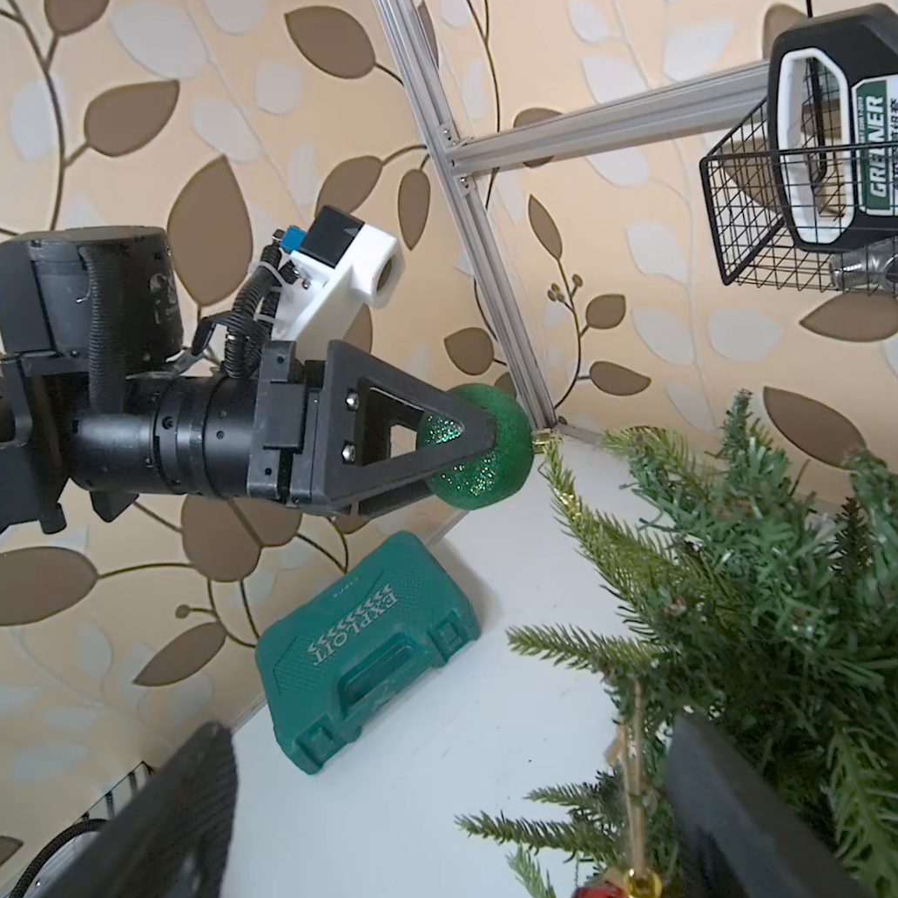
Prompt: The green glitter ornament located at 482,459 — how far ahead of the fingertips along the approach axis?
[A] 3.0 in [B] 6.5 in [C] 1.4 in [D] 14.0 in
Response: B

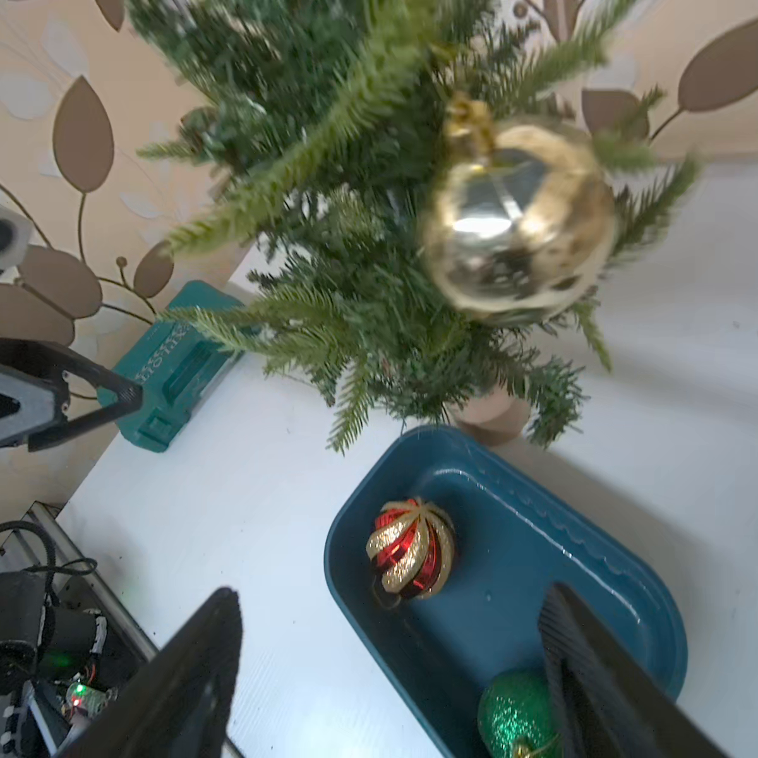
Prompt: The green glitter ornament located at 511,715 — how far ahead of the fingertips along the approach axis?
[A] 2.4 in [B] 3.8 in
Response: B

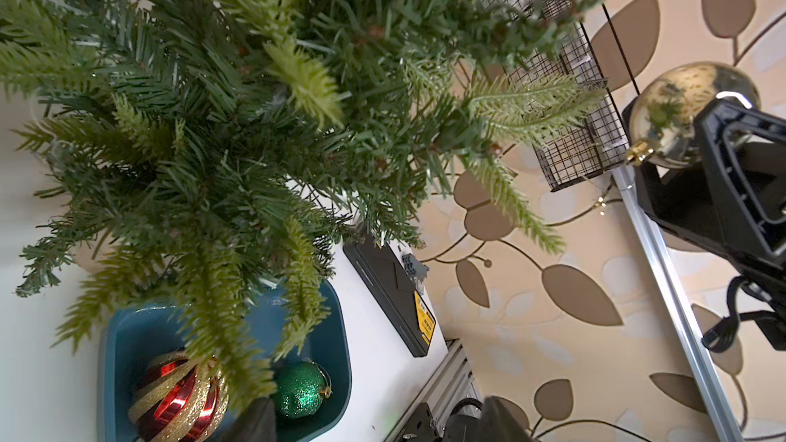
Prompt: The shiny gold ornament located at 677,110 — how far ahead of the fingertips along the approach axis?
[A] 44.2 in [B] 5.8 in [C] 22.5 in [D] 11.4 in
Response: B

